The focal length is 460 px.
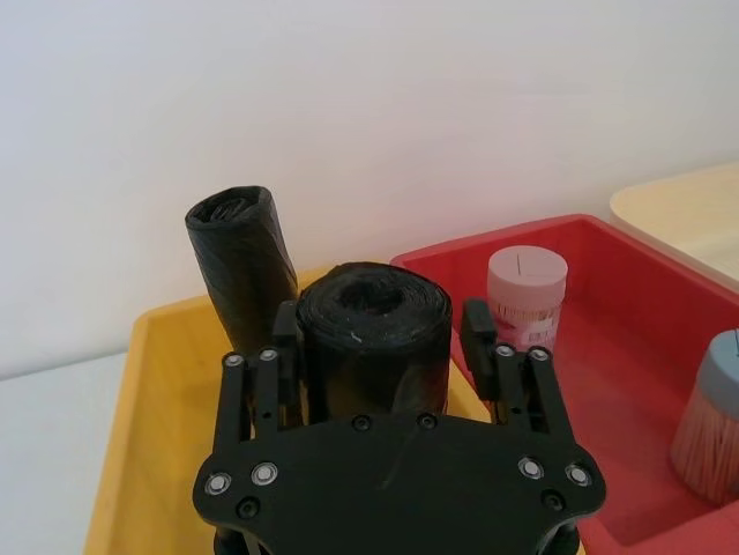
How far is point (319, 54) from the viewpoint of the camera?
31.2cm

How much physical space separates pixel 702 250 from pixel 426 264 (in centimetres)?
31.1

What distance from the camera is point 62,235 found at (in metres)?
0.32

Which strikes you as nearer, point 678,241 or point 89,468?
point 89,468

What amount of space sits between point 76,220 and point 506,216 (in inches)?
13.93

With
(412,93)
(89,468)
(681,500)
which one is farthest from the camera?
(412,93)

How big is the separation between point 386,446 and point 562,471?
0.04 meters

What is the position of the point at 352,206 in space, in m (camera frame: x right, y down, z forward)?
(-0.013, -0.059, 0.368)

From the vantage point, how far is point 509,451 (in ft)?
0.35

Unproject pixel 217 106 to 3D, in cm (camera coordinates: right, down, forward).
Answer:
(-10.1, -11.5, 30.3)

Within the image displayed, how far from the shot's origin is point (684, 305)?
12.83 inches

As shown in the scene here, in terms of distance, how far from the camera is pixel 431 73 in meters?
0.35

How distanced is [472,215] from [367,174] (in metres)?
0.11

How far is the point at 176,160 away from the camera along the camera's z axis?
0.31m

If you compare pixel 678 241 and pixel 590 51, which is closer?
pixel 590 51

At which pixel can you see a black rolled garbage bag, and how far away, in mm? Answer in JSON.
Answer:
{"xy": [370, 328], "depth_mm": 152}

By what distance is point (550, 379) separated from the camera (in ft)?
0.46

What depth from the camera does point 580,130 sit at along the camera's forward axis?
0.42m
